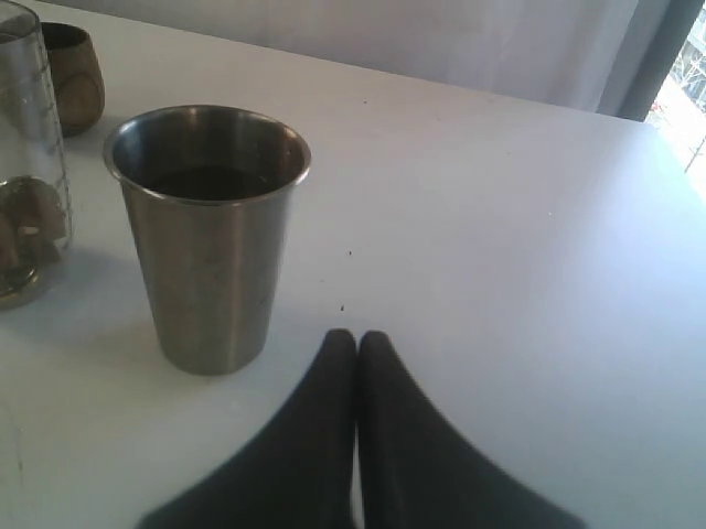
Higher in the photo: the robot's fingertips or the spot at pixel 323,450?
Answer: The robot's fingertips.
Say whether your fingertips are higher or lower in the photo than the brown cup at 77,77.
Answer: Lower.
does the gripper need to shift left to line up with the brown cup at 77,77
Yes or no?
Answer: Yes.
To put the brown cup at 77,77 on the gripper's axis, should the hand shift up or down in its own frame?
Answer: Up.
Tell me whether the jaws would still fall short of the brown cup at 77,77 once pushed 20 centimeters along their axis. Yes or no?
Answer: Yes.
